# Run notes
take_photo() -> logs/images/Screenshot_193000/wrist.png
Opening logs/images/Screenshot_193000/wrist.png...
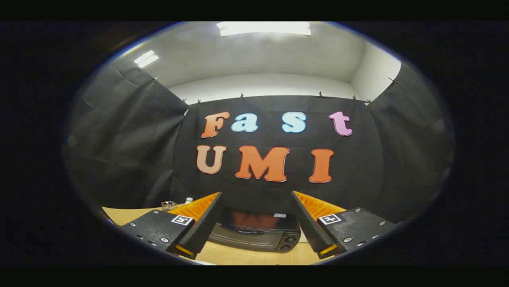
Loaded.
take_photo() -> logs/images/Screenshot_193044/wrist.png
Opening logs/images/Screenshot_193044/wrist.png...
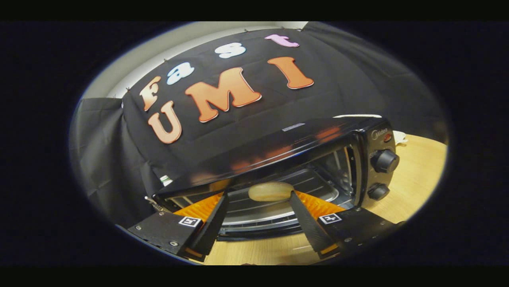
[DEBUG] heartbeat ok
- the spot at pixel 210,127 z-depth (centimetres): 74
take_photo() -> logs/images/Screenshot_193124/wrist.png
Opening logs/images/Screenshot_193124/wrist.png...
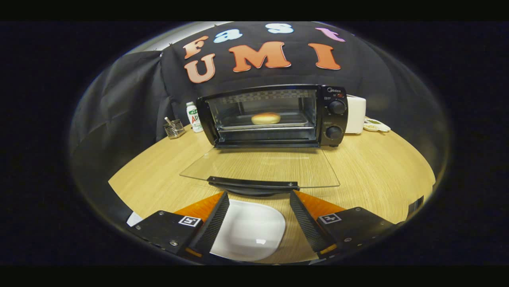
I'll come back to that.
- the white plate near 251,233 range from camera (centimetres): 14
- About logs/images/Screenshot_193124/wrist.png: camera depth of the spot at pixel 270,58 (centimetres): 64
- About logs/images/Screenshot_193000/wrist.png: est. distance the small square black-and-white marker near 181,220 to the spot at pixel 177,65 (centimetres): 292
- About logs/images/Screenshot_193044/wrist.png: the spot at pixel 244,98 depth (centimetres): 68
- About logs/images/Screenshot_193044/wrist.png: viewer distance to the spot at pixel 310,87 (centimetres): 64
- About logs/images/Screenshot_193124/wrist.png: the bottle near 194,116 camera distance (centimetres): 61
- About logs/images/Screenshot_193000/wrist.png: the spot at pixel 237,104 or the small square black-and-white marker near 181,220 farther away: spot at pixel 237,104
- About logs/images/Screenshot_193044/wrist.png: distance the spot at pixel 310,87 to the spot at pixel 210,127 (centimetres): 67
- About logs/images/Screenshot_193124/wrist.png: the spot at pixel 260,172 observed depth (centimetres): 27
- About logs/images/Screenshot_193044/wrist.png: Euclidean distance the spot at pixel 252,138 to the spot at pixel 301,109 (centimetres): 35
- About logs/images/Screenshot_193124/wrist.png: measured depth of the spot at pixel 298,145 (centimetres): 30
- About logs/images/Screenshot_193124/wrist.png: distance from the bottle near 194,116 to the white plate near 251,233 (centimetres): 66
